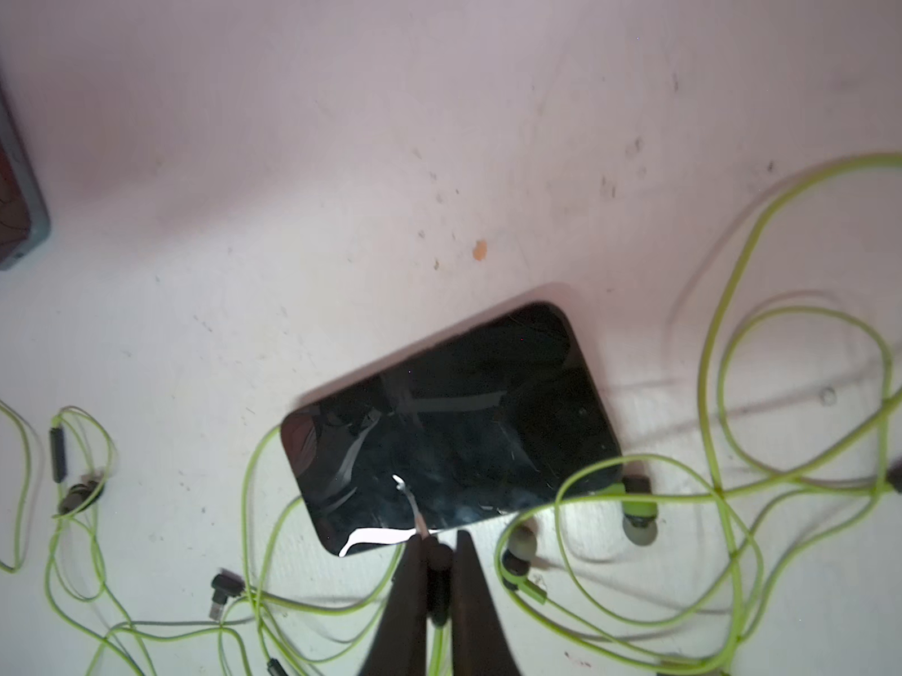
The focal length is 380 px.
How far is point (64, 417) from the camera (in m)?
0.262
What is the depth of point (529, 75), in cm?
14.4
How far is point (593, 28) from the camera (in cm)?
13.6
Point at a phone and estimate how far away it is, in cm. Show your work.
Pixel: (482, 421)
Edges: (414, 355), (480, 520)
Apparent size = sqrt((480 - 414)^2 + (520 - 355)^2) = 178 px
Physical size: about 7.5 cm
Depth = focal length * physical size / apparent size = 380 * 7.5 / 178 = 16.0 cm
